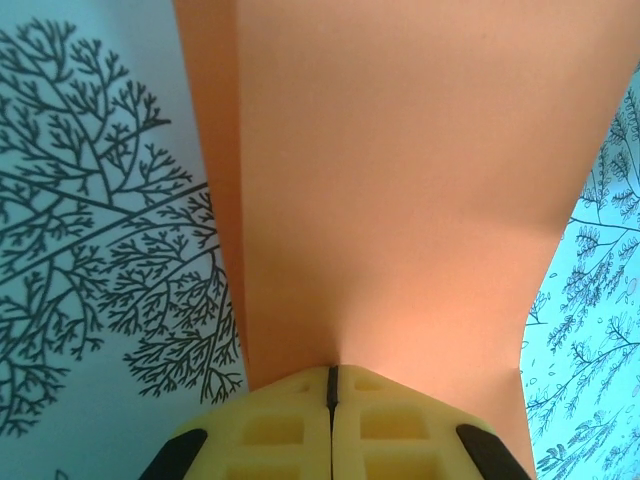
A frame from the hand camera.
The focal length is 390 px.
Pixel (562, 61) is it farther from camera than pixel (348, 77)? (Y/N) Y
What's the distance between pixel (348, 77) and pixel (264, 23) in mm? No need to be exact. 18
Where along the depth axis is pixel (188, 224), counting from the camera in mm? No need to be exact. 67
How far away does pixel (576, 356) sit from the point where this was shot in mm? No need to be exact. 170
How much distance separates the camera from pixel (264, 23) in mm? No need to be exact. 63
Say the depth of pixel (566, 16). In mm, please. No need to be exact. 104
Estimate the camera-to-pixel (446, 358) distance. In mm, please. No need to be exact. 113
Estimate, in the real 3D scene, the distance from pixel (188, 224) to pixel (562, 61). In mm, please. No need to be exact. 110
